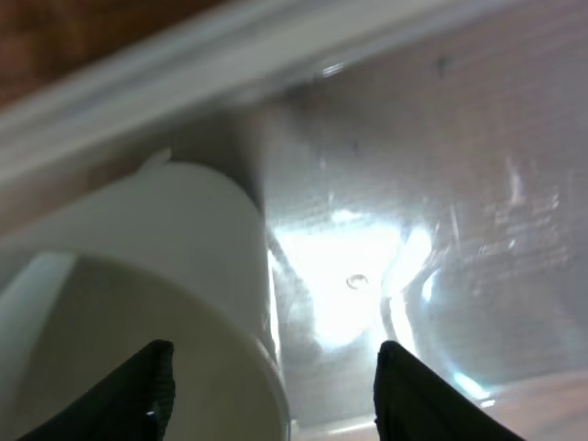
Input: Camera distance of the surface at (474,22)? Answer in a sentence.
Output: I'd estimate 12.3 cm.
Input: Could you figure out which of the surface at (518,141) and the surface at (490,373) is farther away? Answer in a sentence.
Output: The surface at (490,373) is the farther one.
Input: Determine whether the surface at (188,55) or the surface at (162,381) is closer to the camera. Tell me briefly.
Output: Going with the surface at (162,381).
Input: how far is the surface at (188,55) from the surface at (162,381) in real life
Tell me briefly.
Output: Roughly 9.6 cm.
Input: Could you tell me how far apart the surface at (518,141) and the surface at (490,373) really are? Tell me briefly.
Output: 10.3 cm or so.
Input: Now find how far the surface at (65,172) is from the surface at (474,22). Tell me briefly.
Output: Approximately 14.5 cm.
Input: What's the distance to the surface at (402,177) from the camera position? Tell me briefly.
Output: 14.2 cm or so.
